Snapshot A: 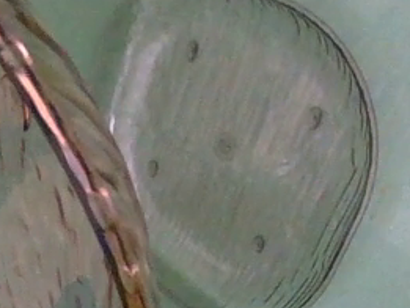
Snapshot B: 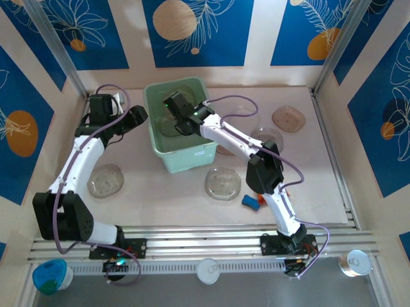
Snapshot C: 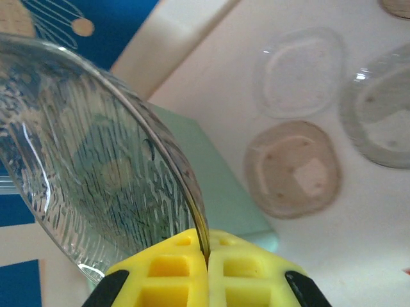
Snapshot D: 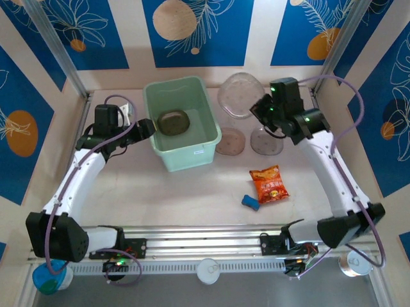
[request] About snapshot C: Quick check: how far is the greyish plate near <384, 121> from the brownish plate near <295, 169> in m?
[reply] 0.133 m
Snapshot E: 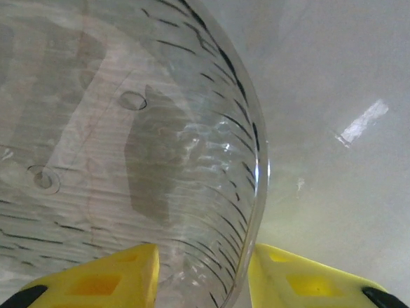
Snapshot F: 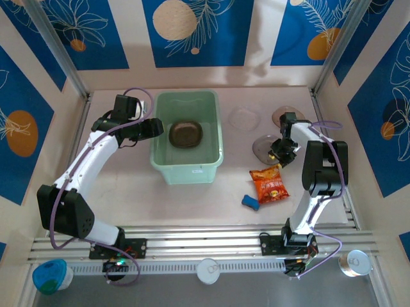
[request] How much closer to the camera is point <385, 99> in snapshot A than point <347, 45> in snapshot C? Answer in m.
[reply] 0.123 m
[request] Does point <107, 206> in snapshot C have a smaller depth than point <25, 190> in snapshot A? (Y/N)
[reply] N
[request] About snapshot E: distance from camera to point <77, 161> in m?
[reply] 0.091 m
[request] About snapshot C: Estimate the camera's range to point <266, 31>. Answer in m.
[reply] 0.446 m
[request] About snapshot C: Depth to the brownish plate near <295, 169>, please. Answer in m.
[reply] 0.391 m
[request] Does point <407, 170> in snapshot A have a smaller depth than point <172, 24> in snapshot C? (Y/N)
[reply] Y
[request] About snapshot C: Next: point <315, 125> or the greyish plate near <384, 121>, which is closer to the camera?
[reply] the greyish plate near <384, 121>
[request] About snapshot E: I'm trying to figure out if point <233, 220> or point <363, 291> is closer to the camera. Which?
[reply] point <363, 291>
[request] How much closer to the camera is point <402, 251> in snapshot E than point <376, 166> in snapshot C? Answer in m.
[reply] 0.219 m
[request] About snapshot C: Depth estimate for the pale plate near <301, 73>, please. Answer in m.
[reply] 0.398 m
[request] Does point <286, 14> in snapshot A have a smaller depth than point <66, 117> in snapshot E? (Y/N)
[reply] N
